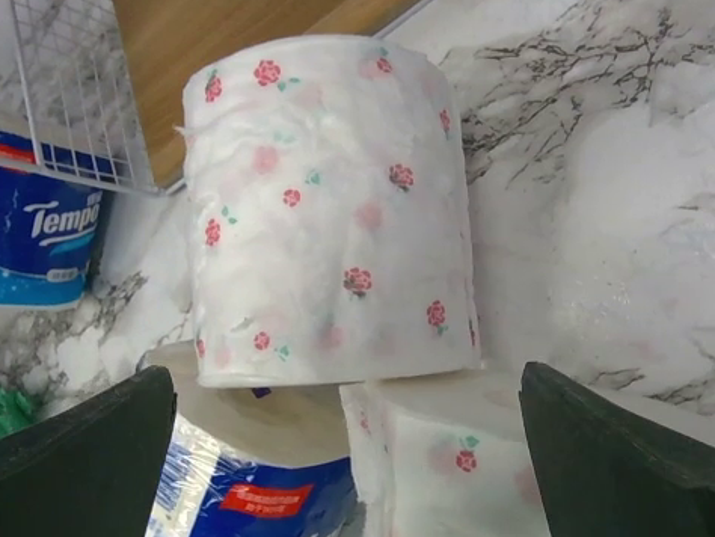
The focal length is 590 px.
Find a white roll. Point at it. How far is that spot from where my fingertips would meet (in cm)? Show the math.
Where the fingertips would meet: at (344, 378), depth ≈ 14.9 cm
White roll: at (326, 169), depth ≈ 19.2 cm
Forward = object depth − fingertip depth = 19.2 − 14.9 = 4.3 cm
Right of the fingertips ≈ -0.8 cm
Down from the fingertips ≈ -6.2 cm
Straight-line distance = √(forward² + right² + down²) = √(4.3² + (-0.8)² + (-6.2)²) = 7.6 cm
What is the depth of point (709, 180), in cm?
21.5
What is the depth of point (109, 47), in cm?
42.6
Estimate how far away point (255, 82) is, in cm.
19.6
